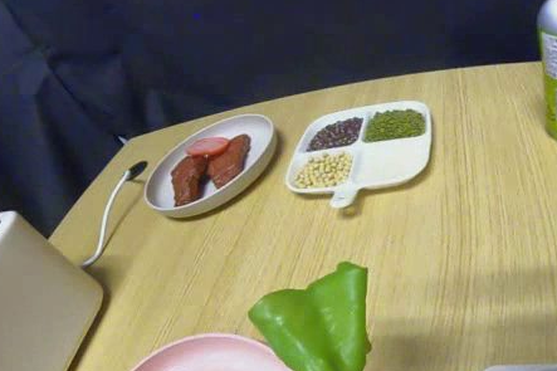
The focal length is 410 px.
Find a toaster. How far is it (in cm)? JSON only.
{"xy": [8, 335], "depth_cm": 30.5}
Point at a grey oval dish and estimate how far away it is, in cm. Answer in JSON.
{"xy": [262, 140], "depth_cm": 55.1}
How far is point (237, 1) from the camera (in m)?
0.61
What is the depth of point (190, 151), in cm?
55.2
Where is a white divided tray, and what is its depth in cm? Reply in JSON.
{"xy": [399, 165], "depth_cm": 40.7}
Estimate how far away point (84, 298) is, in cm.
40.3
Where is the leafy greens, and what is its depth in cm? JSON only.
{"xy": [325, 338], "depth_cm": 14.8}
